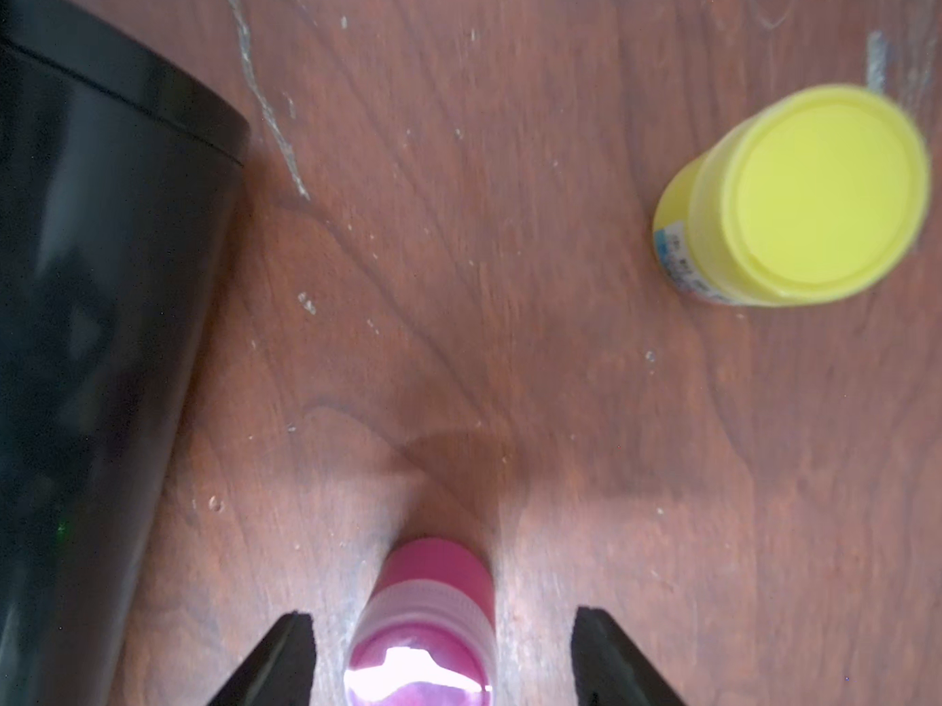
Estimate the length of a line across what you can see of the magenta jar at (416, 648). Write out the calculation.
Physical size ≈ 3.0 cm
Edge pixels: (351, 644), (495, 654)
Size in the image = √((495 − 351)² + (654 − 644)²) = 144 px
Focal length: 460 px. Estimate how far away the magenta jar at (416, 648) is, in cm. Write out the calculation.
Distance = focal length × physical size / size in the image = 460 × 3.0 / 144 = 9.6 cm
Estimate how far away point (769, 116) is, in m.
0.077
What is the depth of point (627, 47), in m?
0.106
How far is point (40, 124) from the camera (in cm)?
7.4
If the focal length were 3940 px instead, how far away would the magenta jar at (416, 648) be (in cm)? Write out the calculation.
Distance = focal length × physical size / size in the image = 3940 × 3.0 / 144 = 82.1 cm
